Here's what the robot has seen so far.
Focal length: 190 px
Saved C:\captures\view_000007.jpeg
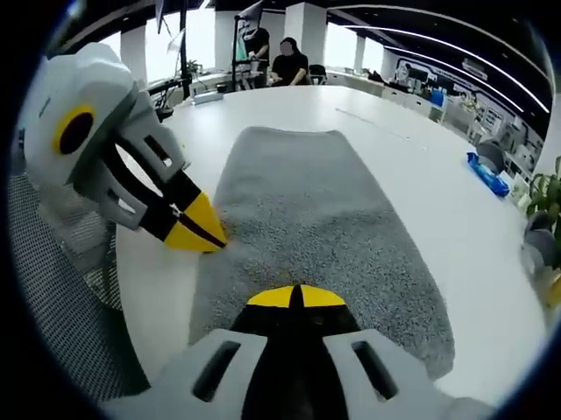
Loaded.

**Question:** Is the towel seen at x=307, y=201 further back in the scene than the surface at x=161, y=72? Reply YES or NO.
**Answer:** NO

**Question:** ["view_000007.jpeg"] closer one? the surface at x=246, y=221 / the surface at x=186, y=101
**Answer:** the surface at x=246, y=221

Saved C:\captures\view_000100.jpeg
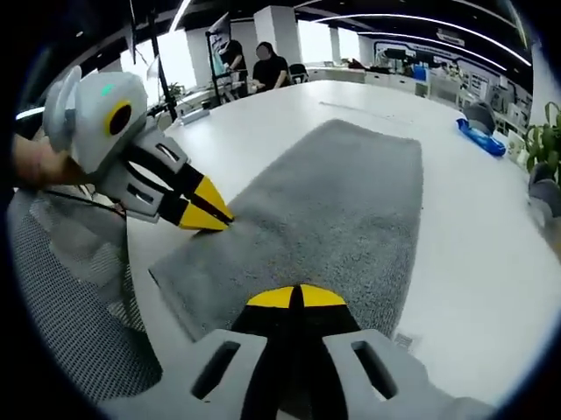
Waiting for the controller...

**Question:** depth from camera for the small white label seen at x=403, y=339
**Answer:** 8.3 centimetres

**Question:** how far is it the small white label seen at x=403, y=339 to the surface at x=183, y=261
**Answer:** 19.4 centimetres

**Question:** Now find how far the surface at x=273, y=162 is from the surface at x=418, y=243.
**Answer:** 20.6 centimetres

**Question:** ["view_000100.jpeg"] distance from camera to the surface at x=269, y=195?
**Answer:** 19.7 centimetres

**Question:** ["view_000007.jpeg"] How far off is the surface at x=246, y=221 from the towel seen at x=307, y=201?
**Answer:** 6.3 centimetres

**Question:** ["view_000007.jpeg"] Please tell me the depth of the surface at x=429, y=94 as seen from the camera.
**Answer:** 218.9 centimetres

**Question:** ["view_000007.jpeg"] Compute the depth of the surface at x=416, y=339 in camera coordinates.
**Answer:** 8.6 centimetres

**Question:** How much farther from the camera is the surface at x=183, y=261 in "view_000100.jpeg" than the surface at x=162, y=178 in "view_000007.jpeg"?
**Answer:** 4.4 centimetres

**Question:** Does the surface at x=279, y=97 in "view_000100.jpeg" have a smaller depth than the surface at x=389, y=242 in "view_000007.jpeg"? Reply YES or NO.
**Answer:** NO

